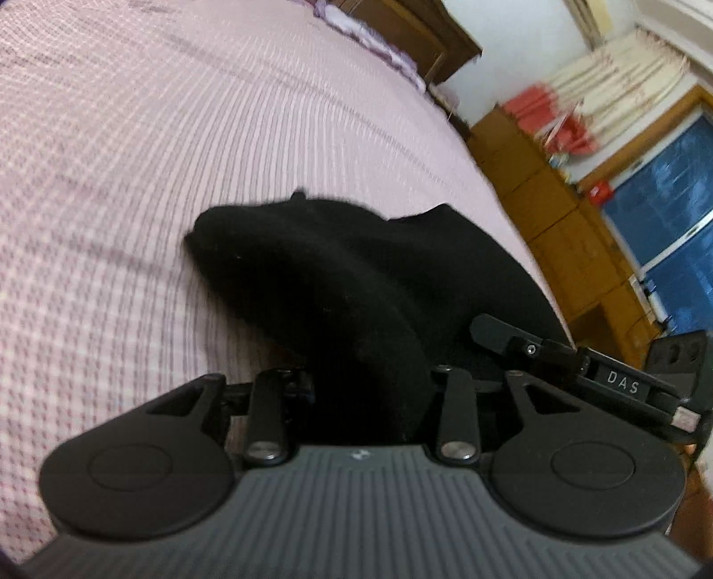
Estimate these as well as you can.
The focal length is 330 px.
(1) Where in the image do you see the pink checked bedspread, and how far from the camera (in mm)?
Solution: x=133, y=156, 187 mm
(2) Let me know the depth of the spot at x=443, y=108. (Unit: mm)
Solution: About 1847 mm
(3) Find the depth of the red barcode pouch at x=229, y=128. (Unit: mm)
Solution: Red barcode pouch not visible
